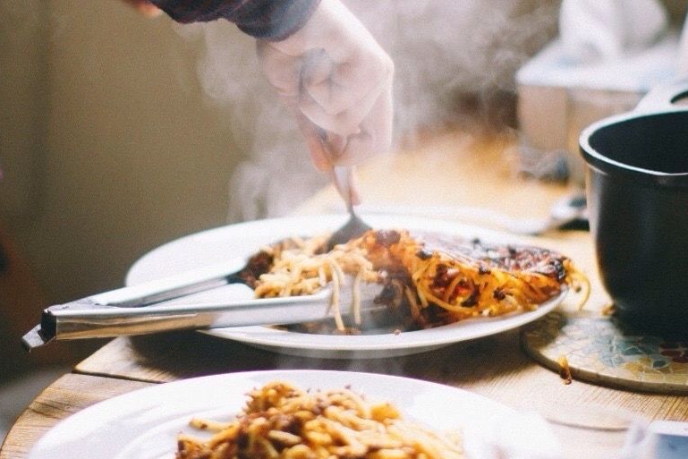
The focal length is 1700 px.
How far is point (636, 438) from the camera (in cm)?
68.4
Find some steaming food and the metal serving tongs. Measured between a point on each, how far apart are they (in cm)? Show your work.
Steaming food: pixel (413, 278), depth ≈ 97.6 cm
Metal serving tongs: pixel (184, 315), depth ≈ 92.8 cm
Difference across the image ≈ 13.1 cm
Depth difference = 97.6 − 92.8 = 4.8 cm
Straight-line distance = √(difference across the image² + depth difference²) = √(13.1² + 4.8²) = 14.0 cm
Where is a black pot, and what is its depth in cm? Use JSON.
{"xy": [685, 207], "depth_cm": 90.6}
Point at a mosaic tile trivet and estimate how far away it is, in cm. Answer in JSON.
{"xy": [623, 355], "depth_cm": 94.0}
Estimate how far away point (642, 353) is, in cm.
94.1
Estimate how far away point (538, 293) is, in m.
0.983
